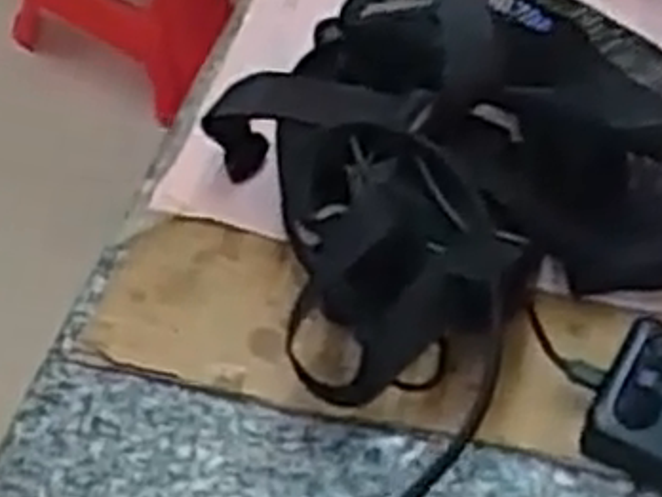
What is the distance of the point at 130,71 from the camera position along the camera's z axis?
2.031 m

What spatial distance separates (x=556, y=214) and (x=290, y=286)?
0.457ft

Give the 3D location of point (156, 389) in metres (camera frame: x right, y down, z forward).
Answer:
(-0.082, 0.066, 0.616)

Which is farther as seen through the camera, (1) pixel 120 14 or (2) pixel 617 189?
(1) pixel 120 14

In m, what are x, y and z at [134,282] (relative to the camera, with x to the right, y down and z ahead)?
(-0.099, 0.017, 0.659)

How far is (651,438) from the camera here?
1.881 ft

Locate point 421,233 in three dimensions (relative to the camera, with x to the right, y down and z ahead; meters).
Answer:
(0.042, -0.007, 0.603)

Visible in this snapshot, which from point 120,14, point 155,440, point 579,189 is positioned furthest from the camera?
point 120,14

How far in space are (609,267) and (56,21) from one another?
1492mm

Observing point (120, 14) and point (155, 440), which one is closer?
point (155, 440)

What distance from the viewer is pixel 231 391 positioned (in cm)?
61.7

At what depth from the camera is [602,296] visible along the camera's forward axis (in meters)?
0.662

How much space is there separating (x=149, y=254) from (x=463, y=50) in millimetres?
193

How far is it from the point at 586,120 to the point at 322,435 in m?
0.208

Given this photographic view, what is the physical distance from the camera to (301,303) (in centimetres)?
60.3

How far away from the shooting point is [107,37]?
2.010 metres

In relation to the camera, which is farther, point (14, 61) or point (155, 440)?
point (14, 61)

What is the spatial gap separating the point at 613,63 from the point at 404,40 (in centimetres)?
10.7

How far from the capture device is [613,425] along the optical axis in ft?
1.894

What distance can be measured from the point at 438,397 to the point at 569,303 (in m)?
0.099

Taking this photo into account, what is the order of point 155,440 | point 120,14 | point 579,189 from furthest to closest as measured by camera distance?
point 120,14 > point 579,189 > point 155,440

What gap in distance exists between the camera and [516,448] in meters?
0.604

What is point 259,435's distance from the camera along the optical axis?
60.1 cm
